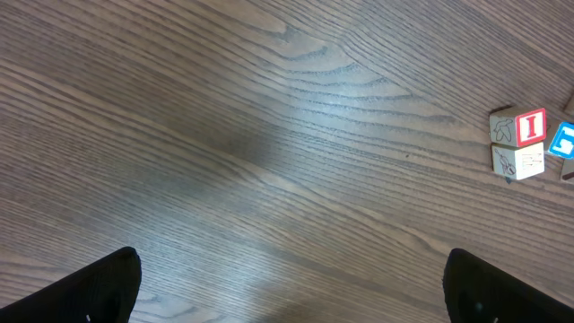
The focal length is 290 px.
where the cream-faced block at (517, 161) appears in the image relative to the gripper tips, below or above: above
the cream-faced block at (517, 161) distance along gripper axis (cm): 17.6
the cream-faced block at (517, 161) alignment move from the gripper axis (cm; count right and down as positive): (21.8, 4.8)
